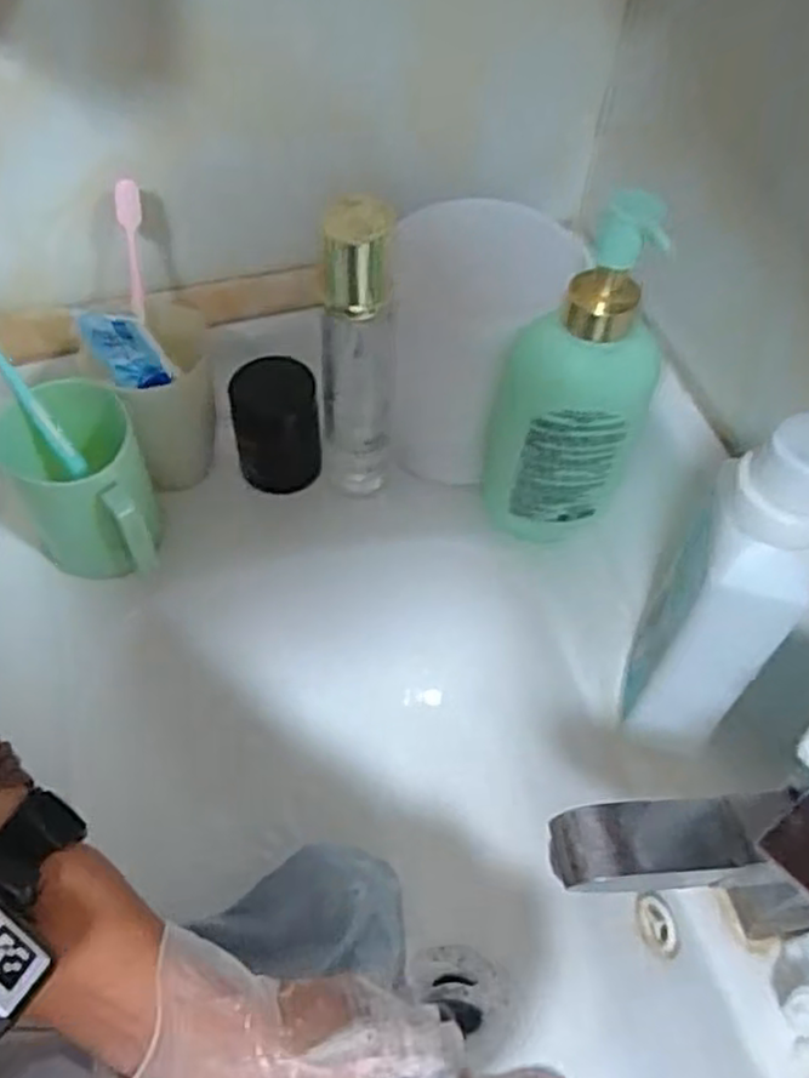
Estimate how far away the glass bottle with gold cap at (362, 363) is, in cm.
50.2
